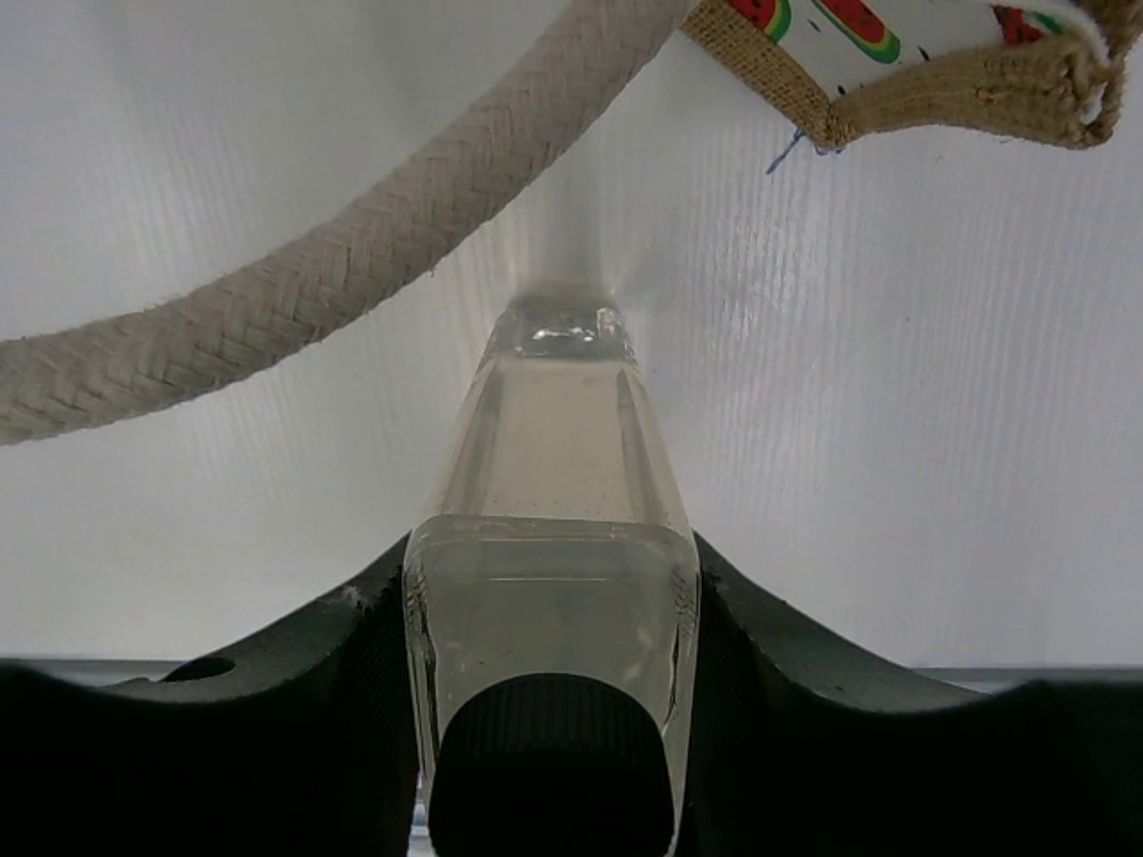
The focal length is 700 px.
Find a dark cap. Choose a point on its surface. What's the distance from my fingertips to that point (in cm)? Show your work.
Where the fingertips would meet: at (553, 529), depth ≈ 14.9 cm
Dark cap: at (556, 768), depth ≈ 8.1 cm
Ahead = object depth - fingertip depth = 8.1 - 14.9 = -6.8 cm
Right of the fingertips ≈ 0.2 cm
Down from the fingertips ≈ 1.9 cm
Straight-line distance = √(ahead² + right² + down²) = √((-6.8)² + 0.2² + 1.9²) = 7.1 cm
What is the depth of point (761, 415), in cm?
26.2
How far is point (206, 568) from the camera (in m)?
0.302
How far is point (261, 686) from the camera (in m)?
0.065
